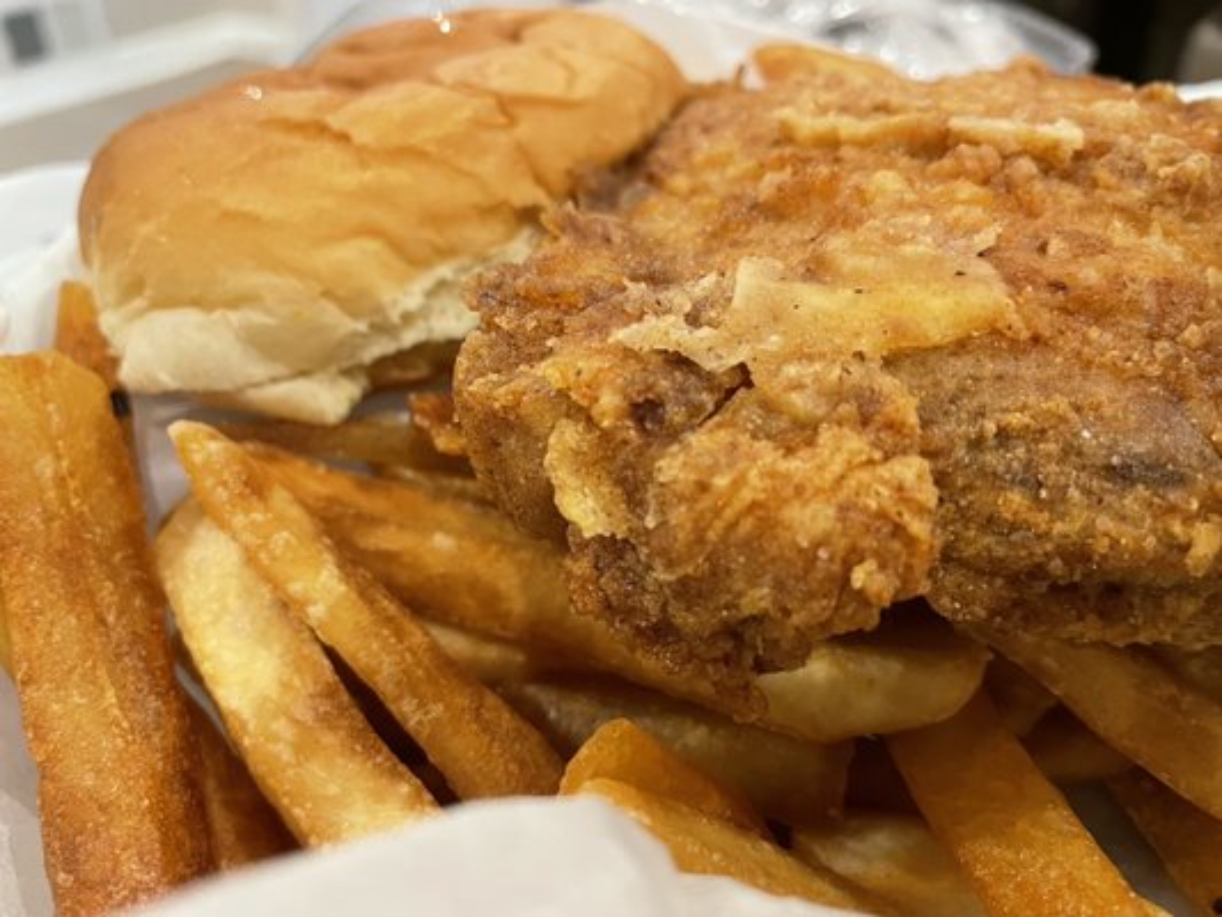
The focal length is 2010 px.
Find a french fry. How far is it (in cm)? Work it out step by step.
Pixel: (544, 622)
Edge pixels: (255, 450), (950, 711)
Span in pixels = √((950 − 255)² + (711 − 450)²) = 742 px
True span ≈ 8.8 cm
Distance from the camera = focal length × true span ÷ span in pixels = 2010 × 8.8 ÷ 742 = 23.8 cm
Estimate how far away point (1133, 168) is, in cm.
22.8
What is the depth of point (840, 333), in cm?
20.5
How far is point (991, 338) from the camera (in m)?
0.207
